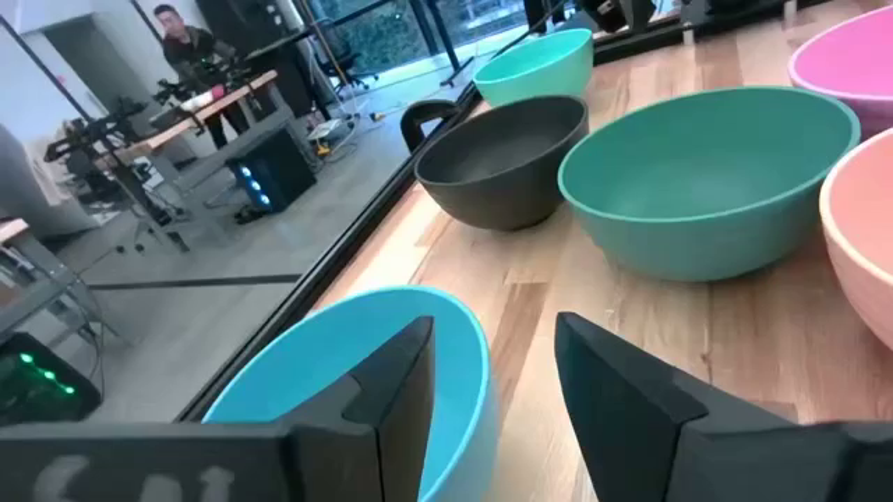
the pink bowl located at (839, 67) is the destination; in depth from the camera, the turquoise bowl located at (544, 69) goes closer
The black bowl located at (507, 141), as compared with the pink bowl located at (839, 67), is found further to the left in the image.
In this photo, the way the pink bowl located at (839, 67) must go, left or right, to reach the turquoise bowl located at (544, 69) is left.
